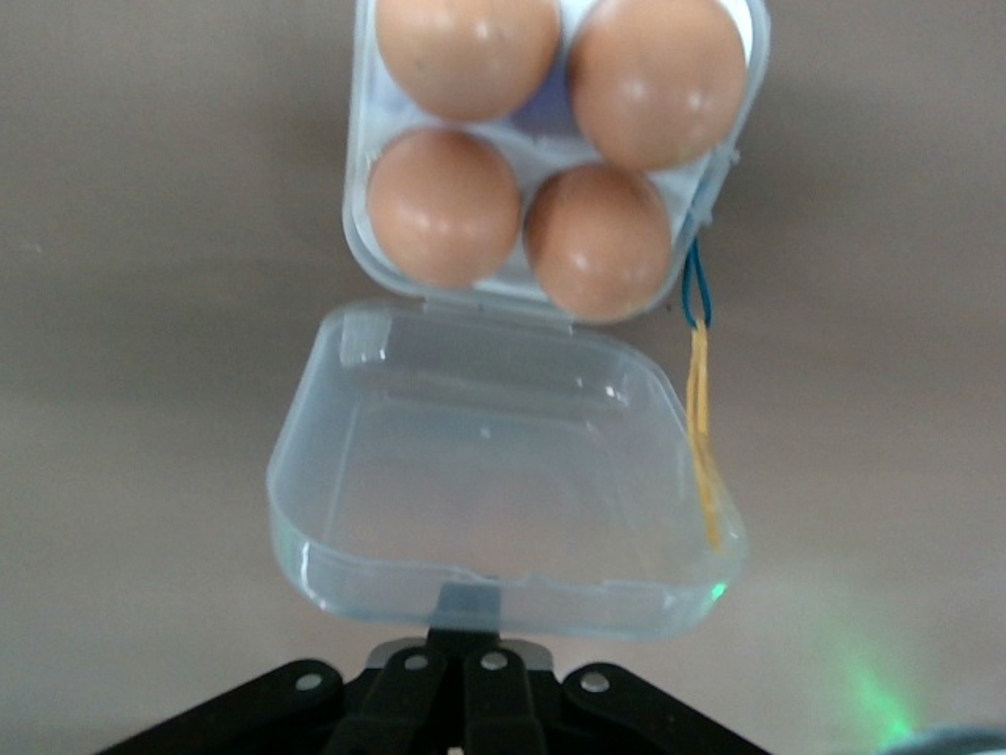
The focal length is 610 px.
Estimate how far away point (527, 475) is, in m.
0.234
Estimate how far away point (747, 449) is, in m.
0.293
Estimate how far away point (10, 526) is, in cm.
29.7
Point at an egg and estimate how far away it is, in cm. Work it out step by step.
Location: (599, 241)
Opposite edges: (593, 164), (603, 321)
Apparent size = √((603 − 593)² + (321 − 164)²) = 157 px
Physical size ≈ 4.6 cm
Depth = focal length × physical size ÷ apparent size = 610 × 4.6 ÷ 157 = 17.9 cm
